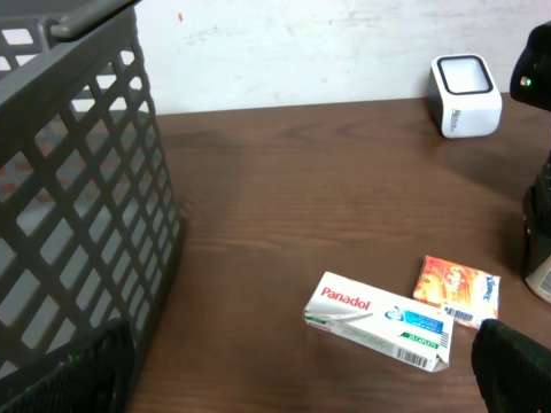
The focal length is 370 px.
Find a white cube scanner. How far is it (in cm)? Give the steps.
Position in the image: (464, 96)
Endpoints: (462, 55), (466, 137)
Span in pixels = sqrt((466 - 462)**2 + (137 - 55)**2) = 82 px
True span ~ 12.8 cm
Depth = focal length * true span / span in pixels = 370 * 12.8 / 82 = 57.8 cm
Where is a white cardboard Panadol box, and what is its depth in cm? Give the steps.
Position in the image: (389, 322)
Endpoints: (313, 294), (449, 346)
Span in pixels = sqrt((449 - 313)**2 + (346 - 294)**2) = 146 px
True span ~ 12.6 cm
Depth = focal length * true span / span in pixels = 370 * 12.6 / 146 = 31.9 cm
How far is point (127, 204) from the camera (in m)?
0.297
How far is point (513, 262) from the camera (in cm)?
40.0
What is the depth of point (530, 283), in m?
0.365
